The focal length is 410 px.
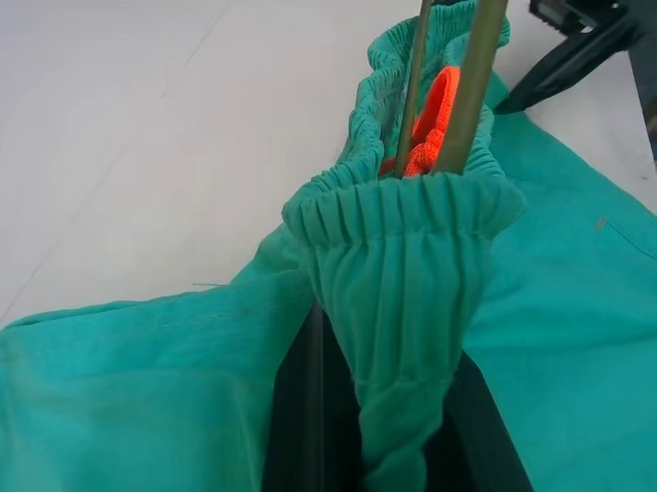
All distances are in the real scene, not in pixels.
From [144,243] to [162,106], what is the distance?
0.454 feet

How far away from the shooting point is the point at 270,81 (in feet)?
1.102

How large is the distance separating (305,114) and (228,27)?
161mm

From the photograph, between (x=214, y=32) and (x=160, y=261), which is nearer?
(x=160, y=261)

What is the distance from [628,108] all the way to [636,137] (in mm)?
30

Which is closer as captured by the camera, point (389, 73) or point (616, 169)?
point (389, 73)

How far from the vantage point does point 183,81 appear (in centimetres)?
34.5

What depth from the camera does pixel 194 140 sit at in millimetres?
302

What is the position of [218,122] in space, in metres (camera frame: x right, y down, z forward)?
(-0.086, -0.098, 0.312)

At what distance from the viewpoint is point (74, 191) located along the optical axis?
281mm

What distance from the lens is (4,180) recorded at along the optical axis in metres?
0.291

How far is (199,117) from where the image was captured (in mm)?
317

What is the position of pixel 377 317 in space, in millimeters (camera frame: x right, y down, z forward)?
(7, 10, 58)

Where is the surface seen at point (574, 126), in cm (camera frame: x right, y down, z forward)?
(17.1, -8.6, 28.1)

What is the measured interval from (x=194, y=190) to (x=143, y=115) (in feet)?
0.336

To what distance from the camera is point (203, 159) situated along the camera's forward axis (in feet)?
0.951

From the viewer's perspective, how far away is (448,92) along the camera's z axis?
10.4cm

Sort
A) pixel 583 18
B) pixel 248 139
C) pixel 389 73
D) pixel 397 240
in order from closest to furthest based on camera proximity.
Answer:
pixel 397 240 < pixel 389 73 < pixel 583 18 < pixel 248 139

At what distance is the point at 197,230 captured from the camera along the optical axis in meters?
0.255

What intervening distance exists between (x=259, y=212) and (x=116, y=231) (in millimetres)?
93

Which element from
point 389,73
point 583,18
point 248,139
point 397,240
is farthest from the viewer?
point 248,139

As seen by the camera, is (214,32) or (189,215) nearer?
(189,215)

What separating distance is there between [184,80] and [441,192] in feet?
1.151
